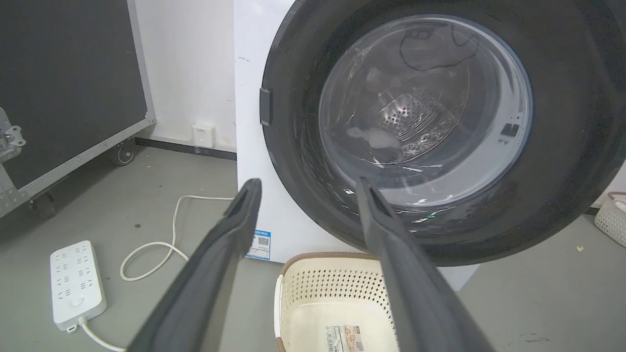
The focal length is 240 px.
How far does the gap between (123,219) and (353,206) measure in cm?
77.1

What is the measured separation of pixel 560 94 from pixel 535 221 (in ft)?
0.632

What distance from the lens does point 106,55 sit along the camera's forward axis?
0.779 metres

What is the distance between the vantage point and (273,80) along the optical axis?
38.5 cm

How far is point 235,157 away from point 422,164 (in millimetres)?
898

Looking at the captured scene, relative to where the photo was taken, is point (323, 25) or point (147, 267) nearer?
point (323, 25)

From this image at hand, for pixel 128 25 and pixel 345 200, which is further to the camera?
pixel 128 25

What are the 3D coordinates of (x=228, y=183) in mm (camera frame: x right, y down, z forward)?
(-345, 55, 1001)

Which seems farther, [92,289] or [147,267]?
[147,267]

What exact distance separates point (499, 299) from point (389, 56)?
2.447ft

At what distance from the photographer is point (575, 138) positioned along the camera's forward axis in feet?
1.093

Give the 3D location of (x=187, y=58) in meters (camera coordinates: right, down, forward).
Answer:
(-0.499, -0.452, 0.949)

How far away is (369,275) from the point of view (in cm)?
57.7

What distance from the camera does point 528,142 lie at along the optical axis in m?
0.376

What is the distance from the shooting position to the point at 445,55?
376 millimetres

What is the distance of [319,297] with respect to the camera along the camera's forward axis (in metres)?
0.594

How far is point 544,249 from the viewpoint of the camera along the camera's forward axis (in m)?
0.843

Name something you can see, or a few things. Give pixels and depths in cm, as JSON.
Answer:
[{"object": "door", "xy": [293, 146], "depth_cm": 44.1}]
